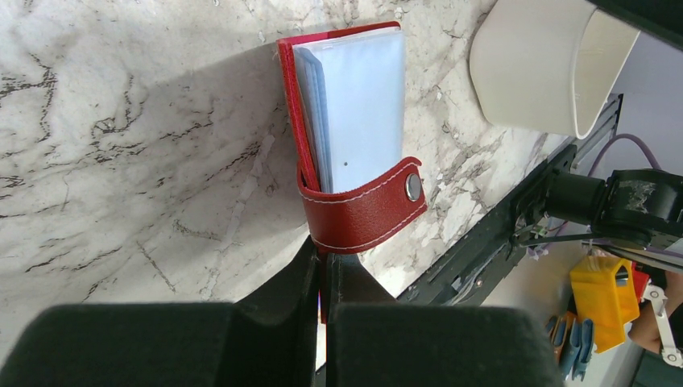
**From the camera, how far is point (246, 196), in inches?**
about 7.0in

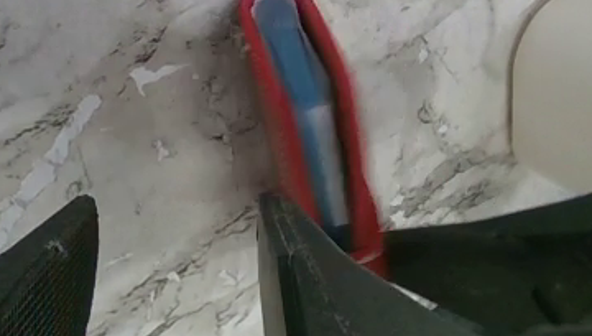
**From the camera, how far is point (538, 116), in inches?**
about 13.8in

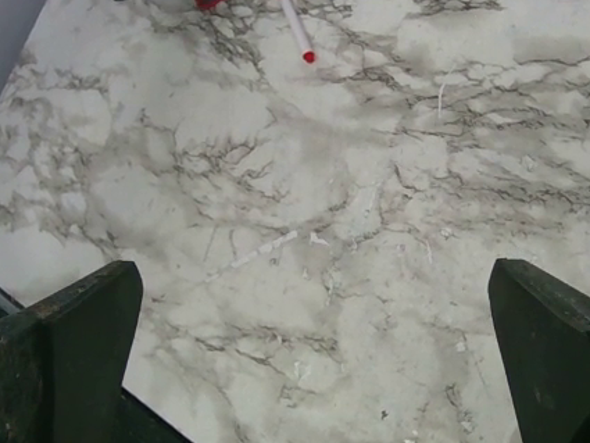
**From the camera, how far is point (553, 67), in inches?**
about 14.7in

